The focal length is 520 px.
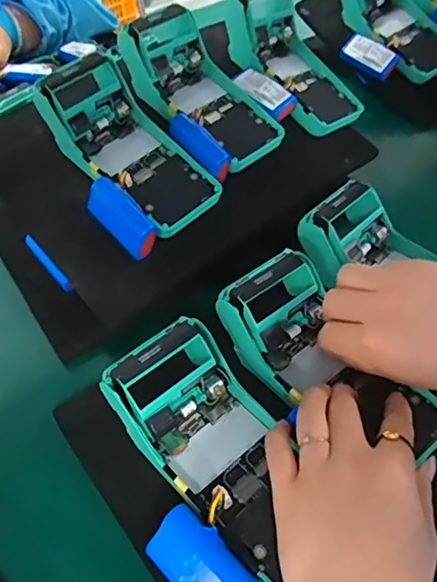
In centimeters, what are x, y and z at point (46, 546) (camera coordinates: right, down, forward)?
(-10.7, 16.0, 31.7)

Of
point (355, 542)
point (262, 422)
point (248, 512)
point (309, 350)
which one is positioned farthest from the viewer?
point (309, 350)

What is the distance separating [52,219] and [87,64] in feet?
0.451

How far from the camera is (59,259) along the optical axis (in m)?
0.433

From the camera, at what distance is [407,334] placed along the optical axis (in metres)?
0.301

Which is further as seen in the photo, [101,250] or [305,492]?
[101,250]

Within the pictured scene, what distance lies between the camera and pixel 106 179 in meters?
0.435

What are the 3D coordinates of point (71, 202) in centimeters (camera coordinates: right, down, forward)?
(-12.7, -7.6, 45.2)

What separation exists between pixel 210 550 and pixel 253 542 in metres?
0.027

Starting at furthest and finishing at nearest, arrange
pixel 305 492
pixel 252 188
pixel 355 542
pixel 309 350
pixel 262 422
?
pixel 252 188 → pixel 309 350 → pixel 262 422 → pixel 305 492 → pixel 355 542

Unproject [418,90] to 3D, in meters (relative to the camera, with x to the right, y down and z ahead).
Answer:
(0.260, -0.259, 0.675)

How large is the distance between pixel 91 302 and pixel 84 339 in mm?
36

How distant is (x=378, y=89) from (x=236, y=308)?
1.536ft

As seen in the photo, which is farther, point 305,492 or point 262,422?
point 262,422

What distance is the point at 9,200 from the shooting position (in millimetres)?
459

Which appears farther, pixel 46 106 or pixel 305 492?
pixel 46 106

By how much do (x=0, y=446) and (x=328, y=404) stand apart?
0.755 feet

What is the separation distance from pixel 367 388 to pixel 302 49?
406 millimetres

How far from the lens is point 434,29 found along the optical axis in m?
0.676

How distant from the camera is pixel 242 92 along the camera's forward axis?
0.526 metres

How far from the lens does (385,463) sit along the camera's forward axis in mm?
276

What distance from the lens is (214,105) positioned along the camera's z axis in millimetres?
516

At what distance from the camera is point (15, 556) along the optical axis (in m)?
0.314
